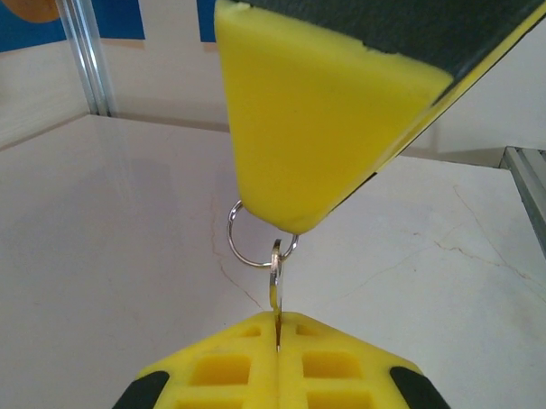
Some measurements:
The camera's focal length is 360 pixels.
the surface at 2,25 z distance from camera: 52 cm
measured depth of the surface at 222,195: 42 cm
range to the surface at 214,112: 64 cm
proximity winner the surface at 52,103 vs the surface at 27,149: the surface at 27,149
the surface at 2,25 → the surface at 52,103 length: 13 cm
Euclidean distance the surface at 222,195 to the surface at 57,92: 43 cm
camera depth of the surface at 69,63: 64 cm
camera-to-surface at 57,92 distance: 62 cm
